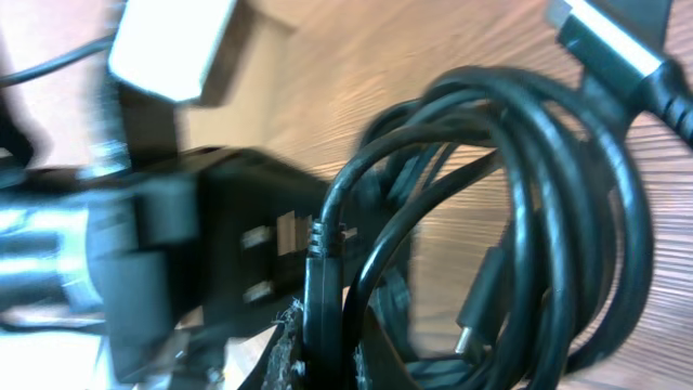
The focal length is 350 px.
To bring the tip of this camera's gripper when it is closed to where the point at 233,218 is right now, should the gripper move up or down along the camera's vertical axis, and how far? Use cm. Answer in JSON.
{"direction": "up", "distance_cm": 2.6}

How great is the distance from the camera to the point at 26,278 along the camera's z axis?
0.117 m

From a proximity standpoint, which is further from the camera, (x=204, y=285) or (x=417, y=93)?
(x=417, y=93)

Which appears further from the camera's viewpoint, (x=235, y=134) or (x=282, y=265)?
(x=235, y=134)

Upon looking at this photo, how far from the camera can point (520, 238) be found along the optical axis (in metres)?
0.092

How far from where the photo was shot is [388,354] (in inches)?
2.61

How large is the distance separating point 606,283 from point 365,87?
1.575ft

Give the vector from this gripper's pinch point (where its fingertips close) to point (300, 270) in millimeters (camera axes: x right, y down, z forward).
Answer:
(-16, -5, 40)

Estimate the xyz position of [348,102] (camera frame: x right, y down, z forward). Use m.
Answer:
(0.008, -0.147, 0.569)

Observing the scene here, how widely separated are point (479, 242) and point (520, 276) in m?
0.229

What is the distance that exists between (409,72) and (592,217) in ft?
1.282

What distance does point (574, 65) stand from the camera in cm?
26.5

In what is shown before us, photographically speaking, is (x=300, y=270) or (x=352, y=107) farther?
(x=352, y=107)

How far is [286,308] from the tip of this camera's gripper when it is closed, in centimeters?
4.5

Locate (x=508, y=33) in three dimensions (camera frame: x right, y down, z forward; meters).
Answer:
(0.154, -0.149, 0.325)

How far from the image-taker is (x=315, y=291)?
0.255 feet

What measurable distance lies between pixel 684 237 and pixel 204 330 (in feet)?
0.822

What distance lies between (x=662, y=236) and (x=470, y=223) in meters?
0.135

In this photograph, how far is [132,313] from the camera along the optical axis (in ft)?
0.324

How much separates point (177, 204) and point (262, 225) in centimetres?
3.1

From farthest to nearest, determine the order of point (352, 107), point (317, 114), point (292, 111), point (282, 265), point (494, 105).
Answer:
point (292, 111), point (317, 114), point (352, 107), point (282, 265), point (494, 105)

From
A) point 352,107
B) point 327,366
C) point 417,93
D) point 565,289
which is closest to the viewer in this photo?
point 327,366

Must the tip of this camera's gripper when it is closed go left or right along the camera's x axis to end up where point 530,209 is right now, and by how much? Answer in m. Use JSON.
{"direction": "right", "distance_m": 0.049}

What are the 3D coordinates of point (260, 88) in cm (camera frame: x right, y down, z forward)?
(-21.4, -27.0, 90.5)

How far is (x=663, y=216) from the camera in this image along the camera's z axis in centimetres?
20.4

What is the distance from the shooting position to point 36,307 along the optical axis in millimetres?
124

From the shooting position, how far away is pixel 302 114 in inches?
28.74
